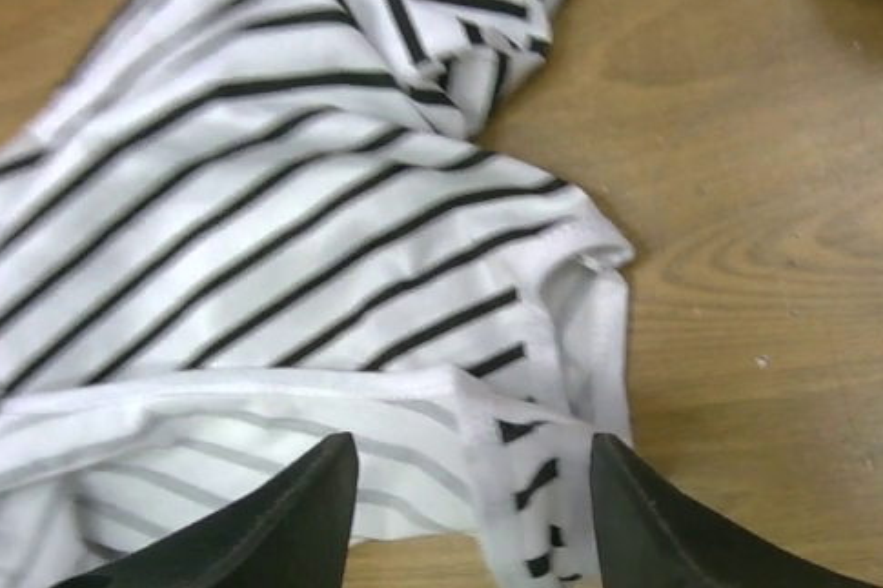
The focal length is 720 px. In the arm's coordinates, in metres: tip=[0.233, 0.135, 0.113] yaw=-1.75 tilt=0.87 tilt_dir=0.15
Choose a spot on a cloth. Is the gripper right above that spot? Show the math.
Cloth: at (253, 250)
Spot straight below the gripper: (534, 424)
Offset right in the image ≈ -0.108 m
Offset up in the image ≈ 0.053 m
Image right, in the arm's axes = (cos(yaw), sin(yaw)) = (cos(-1.75), sin(-1.75)) = (-0.178, -0.984)
Image up, in the arm's axes = (-sin(yaw), cos(yaw)) = (0.984, -0.178)
Move = offset right · image right + offset up · image up = -0.108 · (-0.178, -0.984) + 0.053 · (0.984, -0.178) = (0.071, 0.097) m
New position = tip + move = (0.233, 0.135) + (0.071, 0.097) = (0.304, 0.232) m
Length of the move = √(0.071² + 0.097²) = 0.120 m
Lined up (within 0.02 m)? 0.120 ≥ 0.02, so no
